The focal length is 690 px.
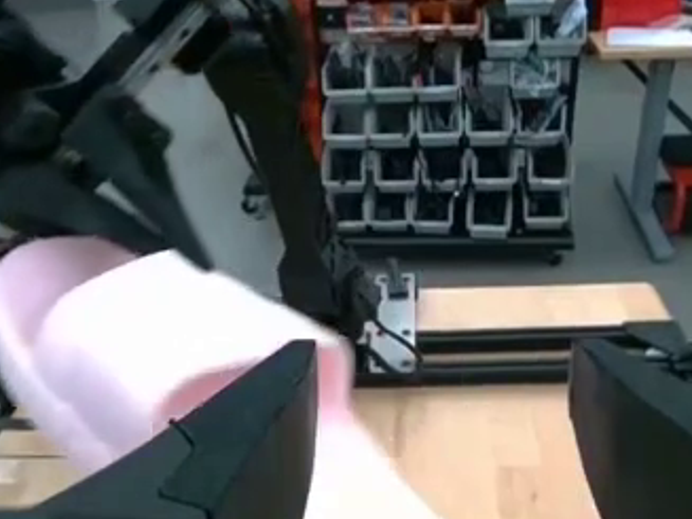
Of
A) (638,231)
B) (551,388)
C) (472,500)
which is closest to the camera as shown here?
(472,500)

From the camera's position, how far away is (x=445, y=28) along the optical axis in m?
2.176

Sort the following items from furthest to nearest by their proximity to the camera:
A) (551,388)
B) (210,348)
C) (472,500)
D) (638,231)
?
(638,231), (551,388), (472,500), (210,348)

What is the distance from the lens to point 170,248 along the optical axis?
286mm

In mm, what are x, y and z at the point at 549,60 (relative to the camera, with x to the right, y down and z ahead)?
(651, -636, 2149)

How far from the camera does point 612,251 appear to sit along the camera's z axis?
250.5 centimetres

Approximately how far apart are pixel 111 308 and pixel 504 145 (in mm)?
2235

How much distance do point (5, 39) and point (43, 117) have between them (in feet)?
0.115

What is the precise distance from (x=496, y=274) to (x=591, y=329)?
1.653 m

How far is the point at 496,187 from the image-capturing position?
2405mm

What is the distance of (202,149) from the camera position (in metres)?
3.645

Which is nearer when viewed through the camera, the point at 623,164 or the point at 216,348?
the point at 216,348

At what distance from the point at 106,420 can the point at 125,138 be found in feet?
0.388

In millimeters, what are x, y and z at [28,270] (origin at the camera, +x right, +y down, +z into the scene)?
(-124, 4, 273)

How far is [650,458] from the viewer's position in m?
0.078

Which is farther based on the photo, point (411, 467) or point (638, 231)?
point (638, 231)

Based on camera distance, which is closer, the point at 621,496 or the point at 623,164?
the point at 621,496

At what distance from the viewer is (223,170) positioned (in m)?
3.360

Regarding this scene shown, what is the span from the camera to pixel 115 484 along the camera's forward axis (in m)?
0.064

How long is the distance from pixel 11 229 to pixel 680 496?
0.277m

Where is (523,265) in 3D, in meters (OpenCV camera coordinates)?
(0.646, 0.023, 2.452)

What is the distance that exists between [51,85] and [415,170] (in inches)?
85.50

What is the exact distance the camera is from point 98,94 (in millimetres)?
281
